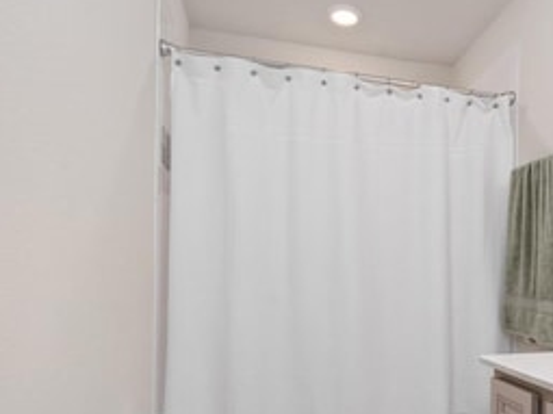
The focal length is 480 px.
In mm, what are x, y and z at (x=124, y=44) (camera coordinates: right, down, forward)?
(-356, -412, 1535)

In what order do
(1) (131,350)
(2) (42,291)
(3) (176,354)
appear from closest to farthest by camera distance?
(2) (42,291) → (1) (131,350) → (3) (176,354)

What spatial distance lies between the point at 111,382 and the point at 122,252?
34 cm

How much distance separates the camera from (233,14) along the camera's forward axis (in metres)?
2.54

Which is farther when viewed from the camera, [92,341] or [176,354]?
[176,354]

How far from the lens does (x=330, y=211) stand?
1.96m

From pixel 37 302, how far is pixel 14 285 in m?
0.09

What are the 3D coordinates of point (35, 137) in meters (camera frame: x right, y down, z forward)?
(-0.36, -0.10, 0.96)

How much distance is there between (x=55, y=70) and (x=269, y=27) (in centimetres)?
171

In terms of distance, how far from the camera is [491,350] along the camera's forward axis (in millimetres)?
1791

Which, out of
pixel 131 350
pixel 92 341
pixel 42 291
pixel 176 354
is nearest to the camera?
pixel 42 291

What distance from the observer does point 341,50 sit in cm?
273

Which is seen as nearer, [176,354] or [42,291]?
[42,291]

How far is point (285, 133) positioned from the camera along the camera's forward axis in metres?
2.00

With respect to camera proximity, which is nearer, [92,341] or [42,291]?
[42,291]

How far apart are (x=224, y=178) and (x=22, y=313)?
1141 millimetres

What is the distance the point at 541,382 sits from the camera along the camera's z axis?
0.80 m

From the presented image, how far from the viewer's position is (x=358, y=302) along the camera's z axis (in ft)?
6.17

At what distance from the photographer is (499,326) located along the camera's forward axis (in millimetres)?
1823

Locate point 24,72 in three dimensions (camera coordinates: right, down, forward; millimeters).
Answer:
(-362, -196, 946)

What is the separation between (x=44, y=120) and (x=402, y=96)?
1408 mm

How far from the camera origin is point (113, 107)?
1.42 meters

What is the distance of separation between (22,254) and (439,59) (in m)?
2.38
